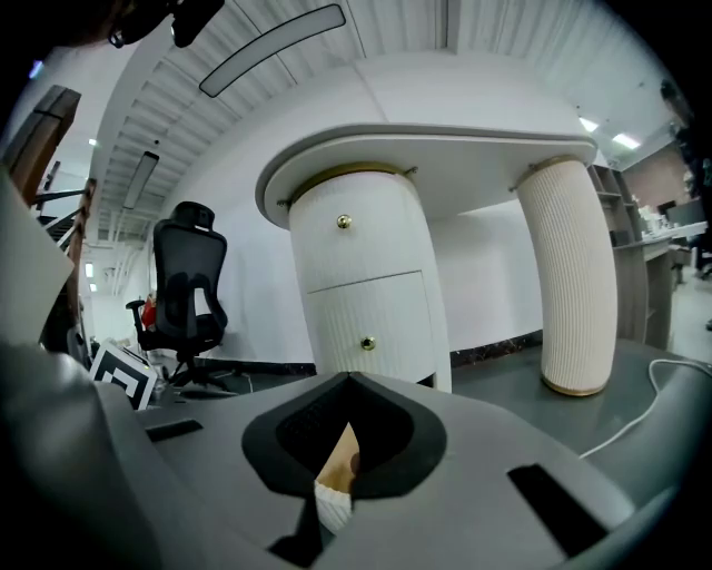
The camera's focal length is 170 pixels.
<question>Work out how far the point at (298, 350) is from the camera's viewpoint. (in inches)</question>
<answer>37 inches</answer>
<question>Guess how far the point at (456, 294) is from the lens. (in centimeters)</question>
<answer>72 centimeters</answer>
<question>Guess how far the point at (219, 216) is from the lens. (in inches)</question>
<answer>45 inches</answer>
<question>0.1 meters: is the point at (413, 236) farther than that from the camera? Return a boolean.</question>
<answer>True</answer>
